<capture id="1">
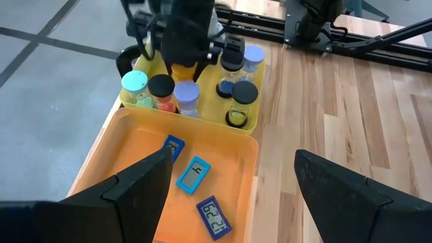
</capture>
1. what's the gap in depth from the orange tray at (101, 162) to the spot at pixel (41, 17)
4.7 feet.
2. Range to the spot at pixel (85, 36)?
5.6 feet.
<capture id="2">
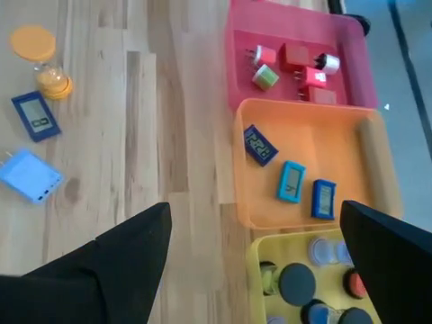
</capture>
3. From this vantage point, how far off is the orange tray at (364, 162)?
1.6 feet.
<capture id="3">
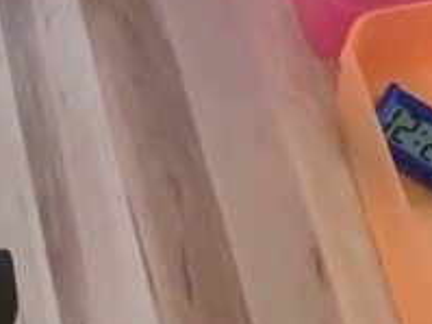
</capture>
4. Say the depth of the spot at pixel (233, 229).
1.2 feet.
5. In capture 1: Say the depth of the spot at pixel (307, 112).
1.6 feet.
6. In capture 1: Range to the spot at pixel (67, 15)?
6.0 feet.
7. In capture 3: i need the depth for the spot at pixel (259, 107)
1.2 feet.
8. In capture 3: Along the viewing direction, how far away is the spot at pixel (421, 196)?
1.2 feet.
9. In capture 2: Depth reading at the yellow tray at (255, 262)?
1.2 feet.
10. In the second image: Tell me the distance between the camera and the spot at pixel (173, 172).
1.4 feet.
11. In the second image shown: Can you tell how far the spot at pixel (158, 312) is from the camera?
1.2 feet.
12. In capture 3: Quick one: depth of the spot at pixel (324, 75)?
1.3 feet.
